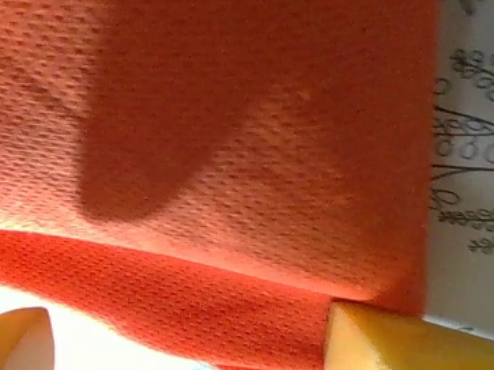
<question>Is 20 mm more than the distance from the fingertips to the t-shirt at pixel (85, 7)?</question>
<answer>Nope</answer>
